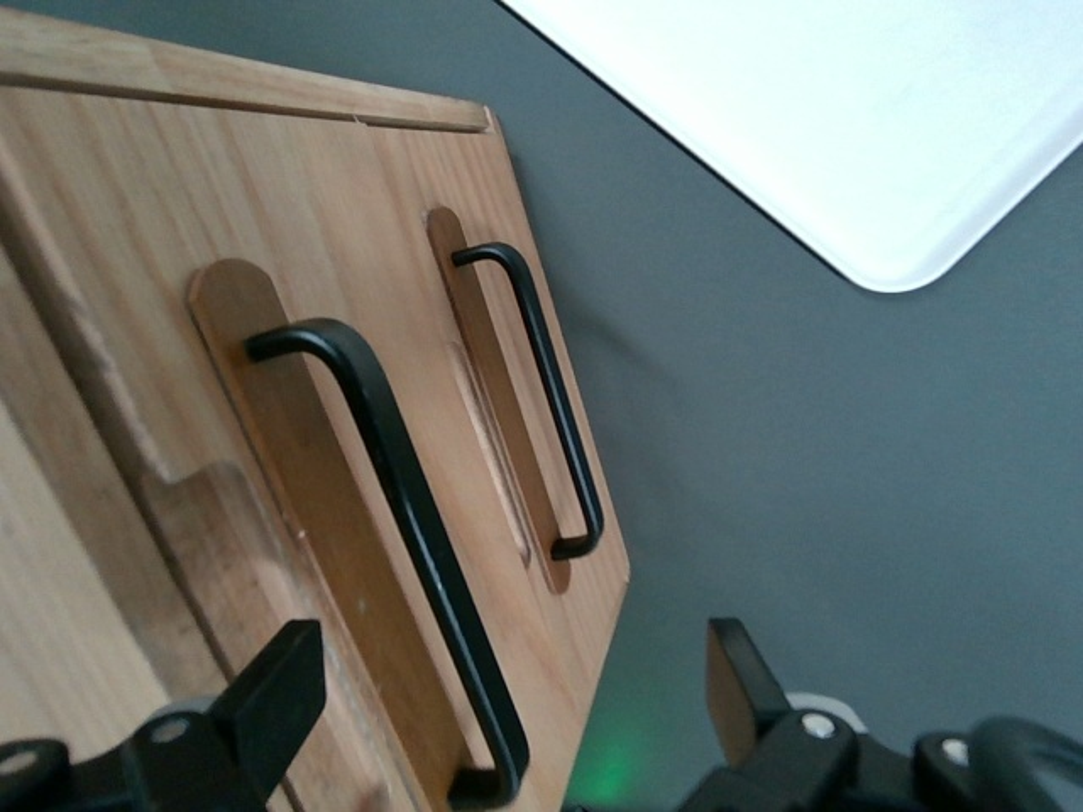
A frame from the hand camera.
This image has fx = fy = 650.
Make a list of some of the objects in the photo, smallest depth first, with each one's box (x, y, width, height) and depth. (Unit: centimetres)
wooden cabinet: [0, 12, 628, 798]; 16.0 cm
white tray: [501, 0, 582, 293]; 34.5 cm

